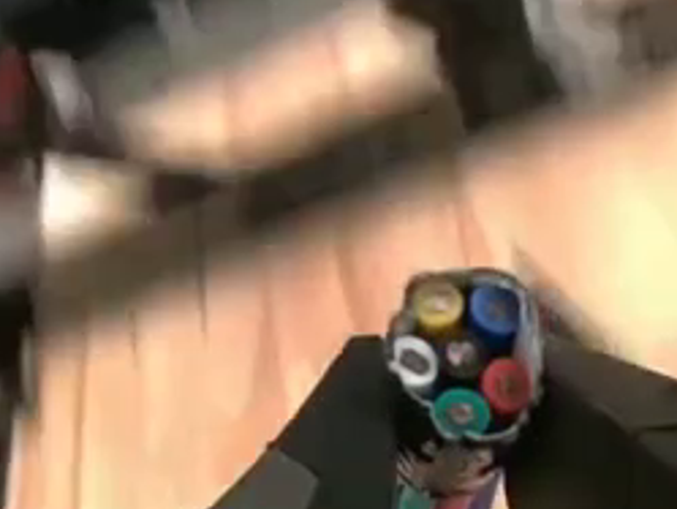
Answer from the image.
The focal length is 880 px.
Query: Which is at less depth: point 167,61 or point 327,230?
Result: Point 327,230.
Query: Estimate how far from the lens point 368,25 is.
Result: 64.9 cm.
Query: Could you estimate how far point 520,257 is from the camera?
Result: 47.5 cm.
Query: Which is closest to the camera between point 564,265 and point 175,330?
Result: Point 564,265.
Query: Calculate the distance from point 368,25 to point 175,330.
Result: 26.9 cm.
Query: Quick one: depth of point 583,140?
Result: 50.7 cm.
